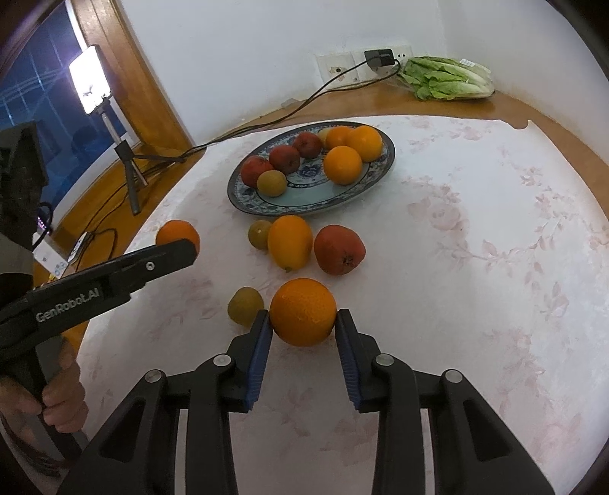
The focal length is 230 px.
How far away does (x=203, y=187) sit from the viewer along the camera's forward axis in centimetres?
29.3

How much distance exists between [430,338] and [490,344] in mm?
39

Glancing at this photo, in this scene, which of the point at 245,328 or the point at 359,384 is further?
the point at 245,328

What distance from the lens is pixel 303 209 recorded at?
0.623ft

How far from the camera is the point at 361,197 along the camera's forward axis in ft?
0.634

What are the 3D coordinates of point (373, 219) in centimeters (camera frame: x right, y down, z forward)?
(5.2, -2.8, 17.5)

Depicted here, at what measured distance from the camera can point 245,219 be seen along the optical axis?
219 millimetres

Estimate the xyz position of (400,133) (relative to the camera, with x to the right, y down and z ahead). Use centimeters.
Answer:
(11.8, -15.1, 24.5)

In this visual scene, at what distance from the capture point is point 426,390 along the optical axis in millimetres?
63

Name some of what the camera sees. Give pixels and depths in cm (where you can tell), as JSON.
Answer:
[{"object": "floral white cloth", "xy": [476, 229], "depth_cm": 14.1}, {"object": "tripod", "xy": [128, 160], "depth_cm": 34.1}, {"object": "plugged-in charger", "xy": [379, 57]}, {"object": "blue patterned plate", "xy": [305, 208]}, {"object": "red fruit", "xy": [340, 249], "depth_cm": 13.8}]

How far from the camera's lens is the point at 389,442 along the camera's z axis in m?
0.042

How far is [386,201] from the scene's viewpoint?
0.599ft

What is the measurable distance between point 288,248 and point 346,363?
8.3 centimetres

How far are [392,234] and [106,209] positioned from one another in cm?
64.6

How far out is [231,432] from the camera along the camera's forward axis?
10.5 centimetres

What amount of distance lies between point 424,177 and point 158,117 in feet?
1.656

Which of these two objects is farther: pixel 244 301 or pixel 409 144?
pixel 409 144

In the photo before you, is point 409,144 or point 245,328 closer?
point 245,328
